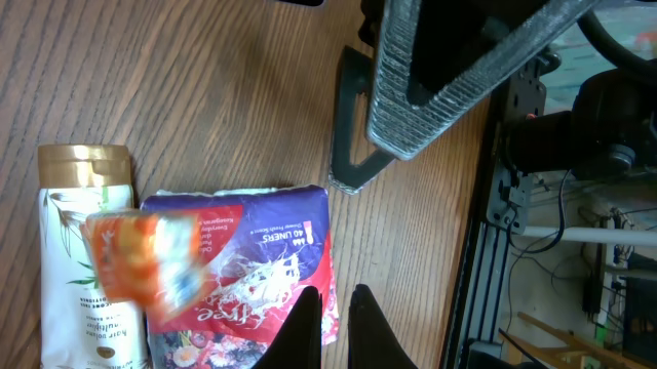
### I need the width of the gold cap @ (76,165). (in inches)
about 0.9 inches

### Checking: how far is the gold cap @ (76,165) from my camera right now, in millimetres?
about 191 millimetres

